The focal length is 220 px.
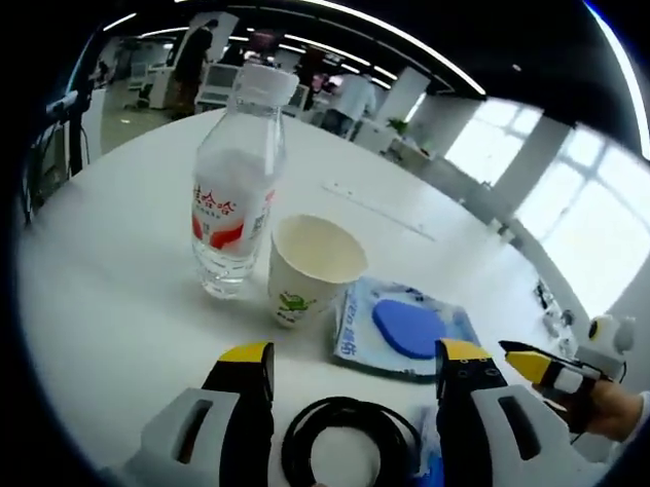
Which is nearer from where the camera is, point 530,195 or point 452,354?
point 452,354

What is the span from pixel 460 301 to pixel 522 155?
322.5 centimetres

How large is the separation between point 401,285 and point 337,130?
8.733ft

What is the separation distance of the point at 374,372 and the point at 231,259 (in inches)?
6.33

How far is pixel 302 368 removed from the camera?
0.159m

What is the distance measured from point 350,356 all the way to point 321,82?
11.228 feet

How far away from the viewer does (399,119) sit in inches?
118.04

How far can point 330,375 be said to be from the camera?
162mm

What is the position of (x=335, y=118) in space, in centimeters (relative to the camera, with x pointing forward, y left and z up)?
(238.2, -9.9, 154.4)

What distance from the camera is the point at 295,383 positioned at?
14.7 cm

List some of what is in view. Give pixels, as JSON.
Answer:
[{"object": "black cable coil", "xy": [353, 448]}, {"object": "paper cup", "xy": [309, 267]}, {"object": "clear water bottle", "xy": [236, 193]}, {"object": "white table", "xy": [111, 306]}]

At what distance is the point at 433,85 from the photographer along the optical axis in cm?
411.4

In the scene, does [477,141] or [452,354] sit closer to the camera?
[452,354]

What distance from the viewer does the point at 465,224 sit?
756 mm

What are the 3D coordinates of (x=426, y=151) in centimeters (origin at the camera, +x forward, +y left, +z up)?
(294.7, -155.4, 147.0)

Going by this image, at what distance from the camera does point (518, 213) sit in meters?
1.885

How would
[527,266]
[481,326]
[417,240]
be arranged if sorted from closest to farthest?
[481,326], [417,240], [527,266]

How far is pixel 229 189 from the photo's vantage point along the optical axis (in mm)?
109
